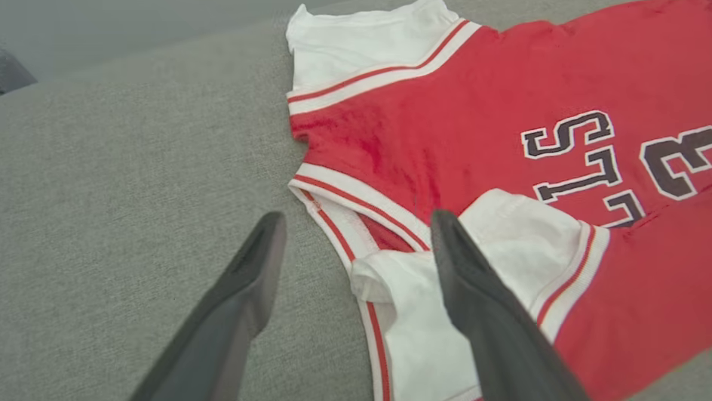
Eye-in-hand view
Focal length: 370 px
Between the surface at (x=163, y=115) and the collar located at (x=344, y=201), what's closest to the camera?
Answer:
collar located at (x=344, y=201)
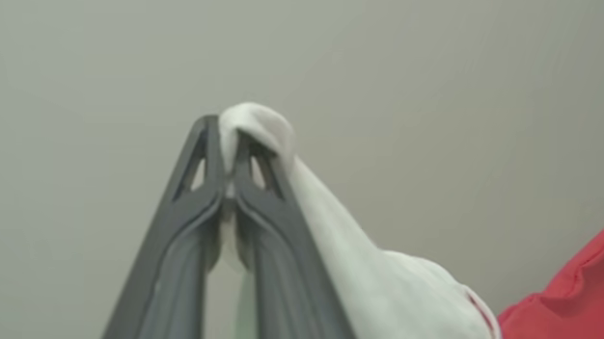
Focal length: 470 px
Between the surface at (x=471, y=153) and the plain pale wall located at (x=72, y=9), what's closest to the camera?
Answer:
plain pale wall located at (x=72, y=9)
